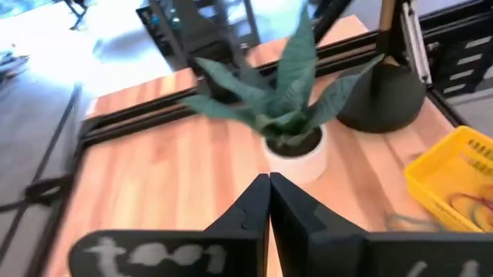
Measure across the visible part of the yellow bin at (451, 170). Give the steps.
True span ≈ 12.6 cm
Opposite edges: (440, 220), (459, 127)
Span in the image = √((459 - 440)² + (220 - 127)²) = 95 px
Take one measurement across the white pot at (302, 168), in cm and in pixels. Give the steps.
True span ≈ 8.9 cm
Opposite edges: (269, 164), (326, 152)
Span in the image = √((326 - 269)² + (164 - 152)²) = 58 px
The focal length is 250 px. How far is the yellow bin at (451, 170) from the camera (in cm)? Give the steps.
Depth = focal length · true span / span in the image = 250 · 12.6 / 95 = 33.2 cm
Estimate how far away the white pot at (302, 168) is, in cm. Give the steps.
Depth = focal length · true span / span in the image = 250 · 8.9 / 58 = 38.4 cm
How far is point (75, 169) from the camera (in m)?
0.559
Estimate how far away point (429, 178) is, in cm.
35.2
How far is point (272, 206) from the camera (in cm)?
9.1
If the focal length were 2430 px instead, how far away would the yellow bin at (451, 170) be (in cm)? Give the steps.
Depth = focal length · true span / span in the image = 2430 · 12.6 / 95 = 322.3 cm
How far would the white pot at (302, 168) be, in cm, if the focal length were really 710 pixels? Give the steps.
Depth = focal length · true span / span in the image = 710 · 8.9 / 58 = 108.9 cm
